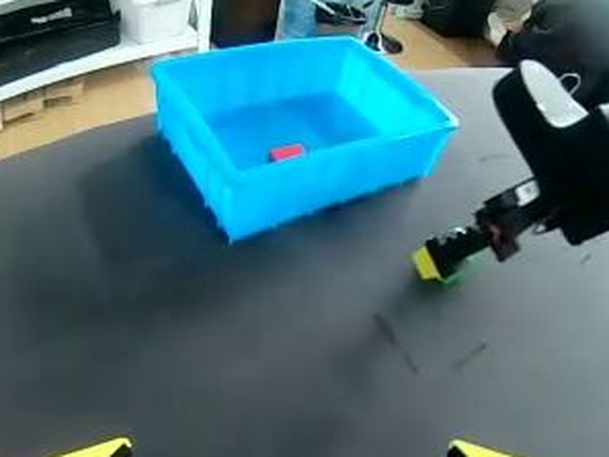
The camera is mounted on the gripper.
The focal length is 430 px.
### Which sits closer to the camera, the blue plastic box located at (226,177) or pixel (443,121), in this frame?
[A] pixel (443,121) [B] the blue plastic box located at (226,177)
B

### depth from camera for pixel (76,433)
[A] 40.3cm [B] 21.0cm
B

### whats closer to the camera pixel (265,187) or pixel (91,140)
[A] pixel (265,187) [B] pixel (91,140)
A

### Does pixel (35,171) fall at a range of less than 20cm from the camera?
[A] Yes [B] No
B

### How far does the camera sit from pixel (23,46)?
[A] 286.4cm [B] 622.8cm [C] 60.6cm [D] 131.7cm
D

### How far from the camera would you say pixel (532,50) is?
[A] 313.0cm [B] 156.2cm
B

